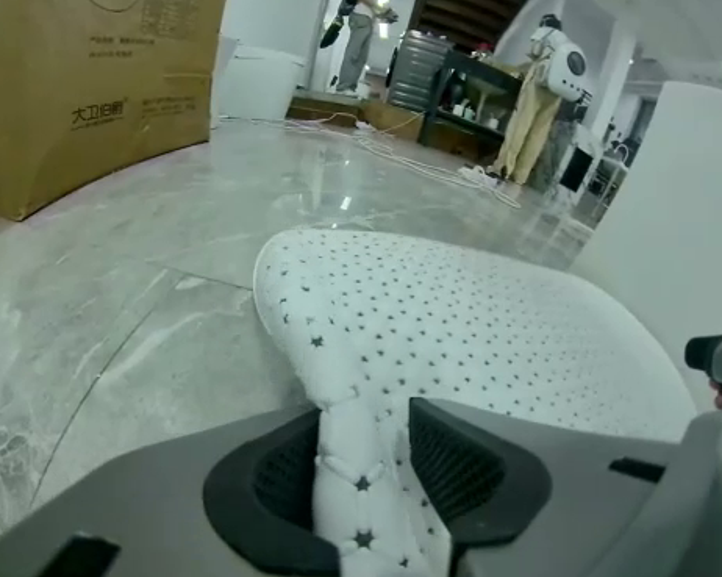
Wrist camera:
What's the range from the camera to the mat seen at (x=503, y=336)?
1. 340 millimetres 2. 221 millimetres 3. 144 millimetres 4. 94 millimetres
3
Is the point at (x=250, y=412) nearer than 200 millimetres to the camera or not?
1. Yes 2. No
1
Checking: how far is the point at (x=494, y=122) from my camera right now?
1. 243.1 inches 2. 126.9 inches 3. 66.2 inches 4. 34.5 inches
3
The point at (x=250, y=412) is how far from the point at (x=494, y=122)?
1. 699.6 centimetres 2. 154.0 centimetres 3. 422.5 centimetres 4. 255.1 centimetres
4
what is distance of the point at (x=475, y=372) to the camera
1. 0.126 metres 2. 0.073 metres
1
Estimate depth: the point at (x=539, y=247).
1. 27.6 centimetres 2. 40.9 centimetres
2
